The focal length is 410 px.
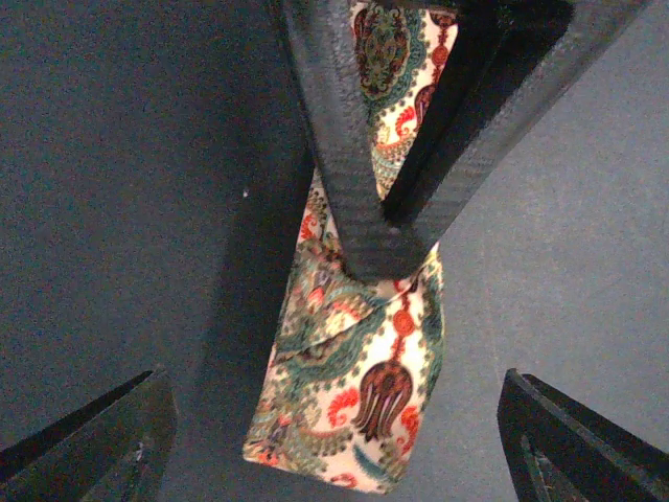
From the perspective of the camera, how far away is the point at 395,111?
0.109 meters

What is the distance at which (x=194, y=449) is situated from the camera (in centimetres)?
13.3

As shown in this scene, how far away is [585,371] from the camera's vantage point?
0.143 metres

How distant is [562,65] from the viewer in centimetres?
6.7

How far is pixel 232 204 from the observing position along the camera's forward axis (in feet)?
0.447

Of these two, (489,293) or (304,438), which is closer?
(304,438)

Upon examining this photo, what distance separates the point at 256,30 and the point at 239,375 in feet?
0.382

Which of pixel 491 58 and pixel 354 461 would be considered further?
pixel 354 461

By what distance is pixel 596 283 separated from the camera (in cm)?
14.5

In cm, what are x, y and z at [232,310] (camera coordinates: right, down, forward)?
(-3.4, 1.8, 13.5)

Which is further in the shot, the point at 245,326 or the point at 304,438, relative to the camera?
the point at 245,326

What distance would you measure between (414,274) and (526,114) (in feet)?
0.142

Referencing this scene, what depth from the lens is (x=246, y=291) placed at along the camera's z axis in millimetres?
136

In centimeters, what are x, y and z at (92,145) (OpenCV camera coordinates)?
(-7.9, -3.5, 13.3)

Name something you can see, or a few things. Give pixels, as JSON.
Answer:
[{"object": "floral tie", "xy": [350, 402]}]

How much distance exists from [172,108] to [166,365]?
0.278ft

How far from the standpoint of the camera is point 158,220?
0.440 feet
